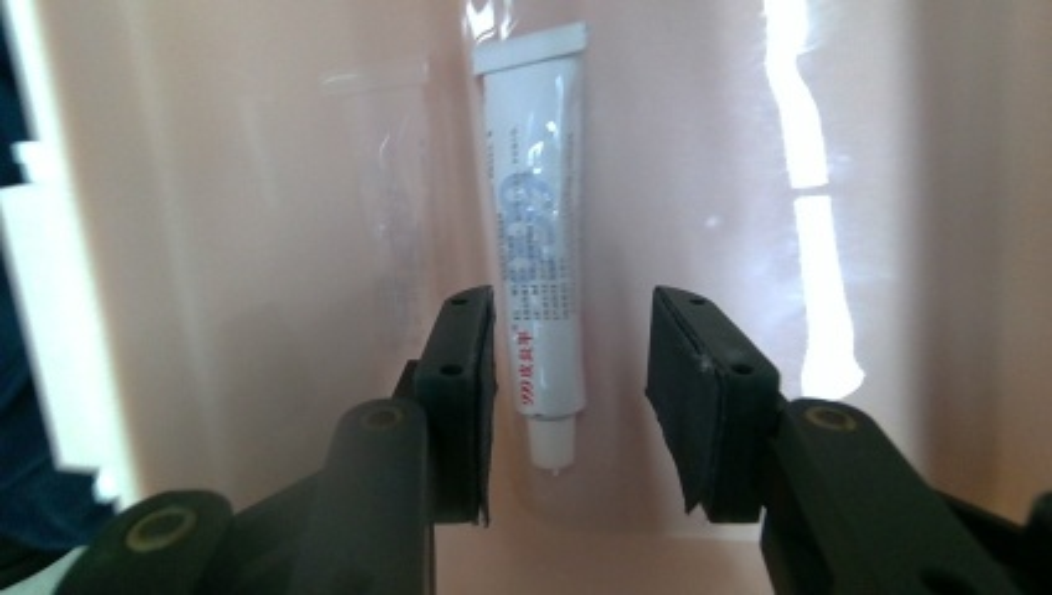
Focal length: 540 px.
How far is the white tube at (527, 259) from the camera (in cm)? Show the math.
True span ~ 11.5 cm
Edges: (527, 424), (529, 35)
Span in pixels = sqrt((529 - 527)**2 + (424 - 35)**2) = 389 px
Depth = focal length * true span / span in pixels = 540 * 11.5 / 389 = 16.0 cm
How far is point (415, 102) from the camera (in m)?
0.173
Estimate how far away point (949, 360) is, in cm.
15.1
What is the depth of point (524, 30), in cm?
16.4
